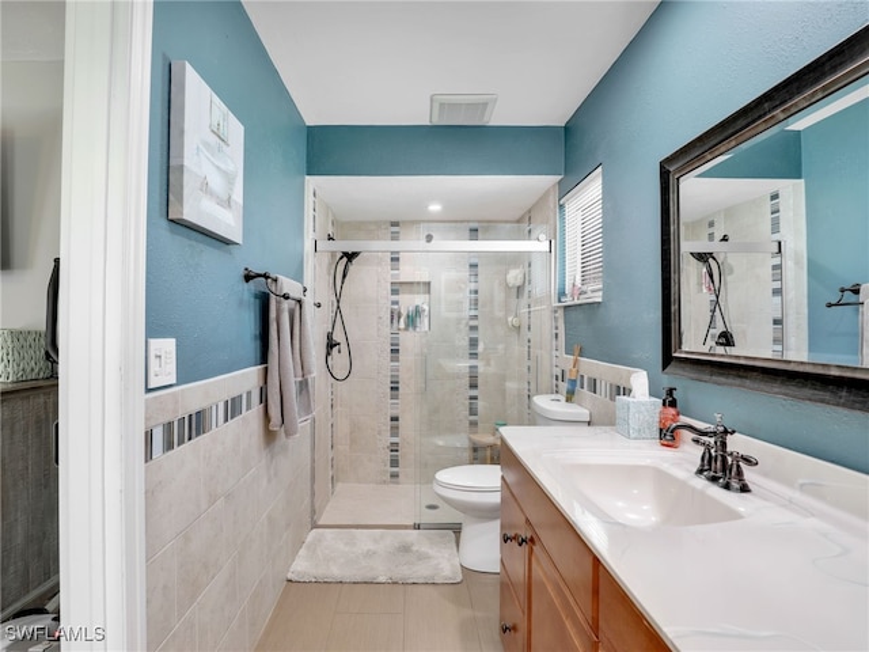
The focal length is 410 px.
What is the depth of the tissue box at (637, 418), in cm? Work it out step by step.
Edges: (615, 417), (659, 417)
Real size ≈ 15.3 cm
Apparent size = 659 − 615 = 44 px
Depth = focal length × real size / apparent size = 410 × 15.3 / 44 = 142.6 cm
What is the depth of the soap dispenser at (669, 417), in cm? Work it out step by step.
Edges: (668, 386), (670, 447)
Real size ≈ 20.1 cm
Apparent size = √((670 − 668)² + (447 − 386)²) = 61 px
Depth = focal length × real size / apparent size = 410 × 20.1 / 61 = 135.1 cm
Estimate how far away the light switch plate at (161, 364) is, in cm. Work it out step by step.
Edges: (161, 337), (161, 388)
Real size ≈ 12.8 cm
Apparent size = 388 − 337 = 51 px
Depth = focal length × real size / apparent size = 410 × 12.8 / 51 = 102.9 cm
